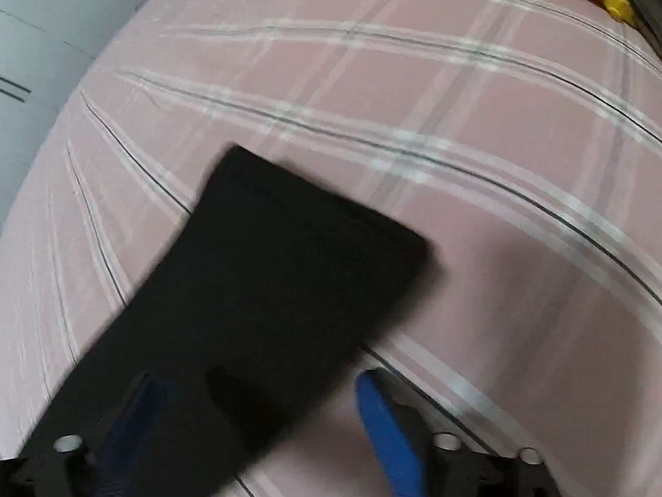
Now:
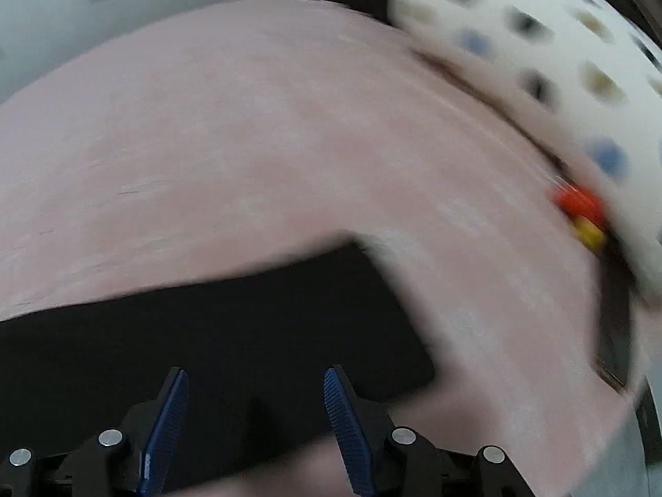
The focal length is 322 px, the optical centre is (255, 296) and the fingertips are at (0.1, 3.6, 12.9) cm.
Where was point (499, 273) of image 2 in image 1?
[558, 96]
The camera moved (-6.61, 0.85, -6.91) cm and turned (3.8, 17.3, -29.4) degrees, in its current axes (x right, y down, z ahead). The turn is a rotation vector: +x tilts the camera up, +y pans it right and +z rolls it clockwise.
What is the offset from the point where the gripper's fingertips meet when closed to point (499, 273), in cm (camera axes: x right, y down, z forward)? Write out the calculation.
Match in image 1: (558, 96)
Lens distortion: too large to triangulate
Depth by eye: about 18.2 cm
Right of the camera: about 17.6 cm
Down from the camera: about -1.6 cm
From the fingertips = (right, down, depth) - fingertips = (17.6, -1.6, 18.2) - (0.1, 3.6, 12.9) = (17.5, -5.2, 5.3) cm
Between the fingers? no
